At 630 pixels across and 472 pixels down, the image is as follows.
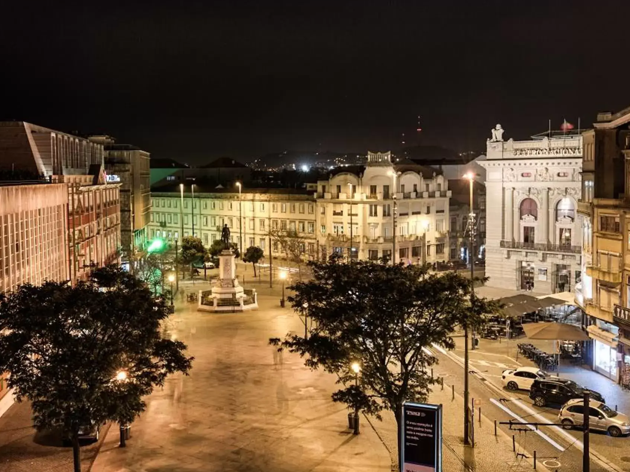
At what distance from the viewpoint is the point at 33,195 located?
1480 inches

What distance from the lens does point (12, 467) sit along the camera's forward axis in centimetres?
2579

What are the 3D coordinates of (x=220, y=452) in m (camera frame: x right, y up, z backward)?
(-3.57, -8.11, -26.93)

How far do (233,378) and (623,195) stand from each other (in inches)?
944

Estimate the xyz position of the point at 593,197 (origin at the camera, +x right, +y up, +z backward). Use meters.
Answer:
(16.69, 2.34, -43.39)

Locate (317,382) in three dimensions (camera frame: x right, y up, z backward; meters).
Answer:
(0.11, -7.58, -37.27)

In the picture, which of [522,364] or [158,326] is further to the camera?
[522,364]

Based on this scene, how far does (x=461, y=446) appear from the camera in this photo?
2811 centimetres

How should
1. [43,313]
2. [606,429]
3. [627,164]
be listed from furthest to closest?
[627,164] → [606,429] → [43,313]

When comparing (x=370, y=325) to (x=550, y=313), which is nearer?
(x=370, y=325)

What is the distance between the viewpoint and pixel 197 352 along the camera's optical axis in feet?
144

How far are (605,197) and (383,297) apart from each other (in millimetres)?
24238

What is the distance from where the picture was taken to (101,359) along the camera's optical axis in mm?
23814

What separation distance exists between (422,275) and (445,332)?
5.03m

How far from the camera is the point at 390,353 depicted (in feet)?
82.7

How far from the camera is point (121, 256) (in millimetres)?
69630

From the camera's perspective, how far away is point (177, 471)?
25.1 m

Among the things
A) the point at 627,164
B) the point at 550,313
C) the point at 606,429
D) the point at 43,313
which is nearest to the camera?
the point at 43,313

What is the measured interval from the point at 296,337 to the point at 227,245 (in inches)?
1436

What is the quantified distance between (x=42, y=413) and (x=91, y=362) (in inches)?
88.6

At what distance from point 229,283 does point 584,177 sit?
96.1ft

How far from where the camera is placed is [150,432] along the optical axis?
29.4 m

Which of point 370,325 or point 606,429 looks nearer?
point 370,325
